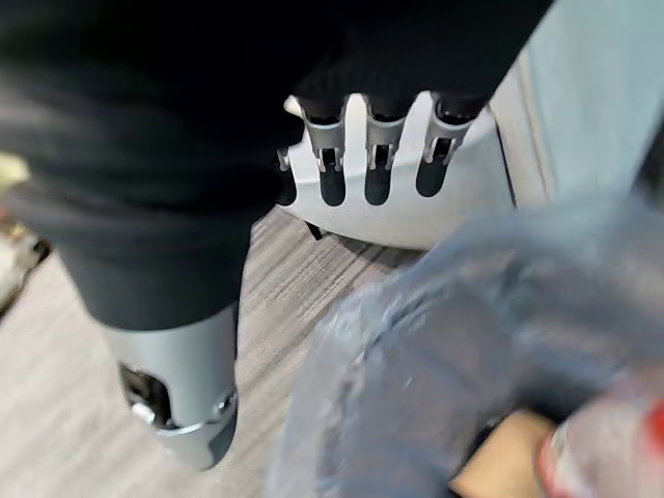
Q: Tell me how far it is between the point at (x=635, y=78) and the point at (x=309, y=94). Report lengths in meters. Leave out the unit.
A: 0.351
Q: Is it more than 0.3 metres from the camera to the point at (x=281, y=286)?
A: yes
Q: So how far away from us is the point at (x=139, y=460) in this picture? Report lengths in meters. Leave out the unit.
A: 0.659
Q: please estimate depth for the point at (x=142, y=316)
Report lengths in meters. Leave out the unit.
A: 0.073
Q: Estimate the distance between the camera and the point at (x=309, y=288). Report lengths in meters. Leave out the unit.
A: 0.712
